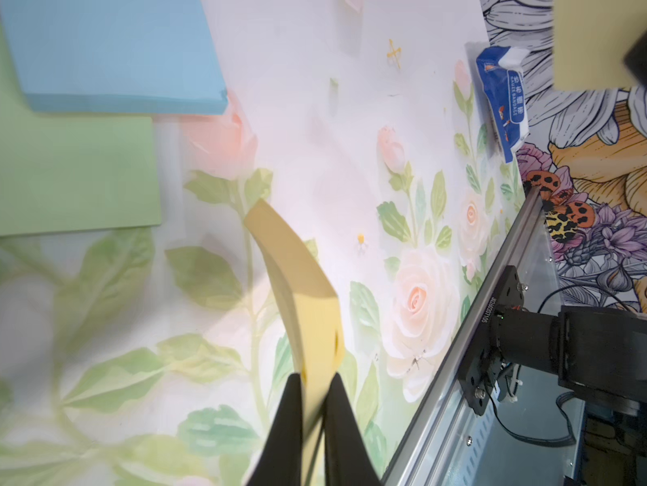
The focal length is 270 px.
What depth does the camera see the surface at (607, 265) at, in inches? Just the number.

21.2

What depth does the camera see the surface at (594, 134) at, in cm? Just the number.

44.8

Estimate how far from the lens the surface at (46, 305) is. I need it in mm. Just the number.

111

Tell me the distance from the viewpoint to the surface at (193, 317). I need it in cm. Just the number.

14.6

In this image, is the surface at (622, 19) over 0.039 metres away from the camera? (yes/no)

yes

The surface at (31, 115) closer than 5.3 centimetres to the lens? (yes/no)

no

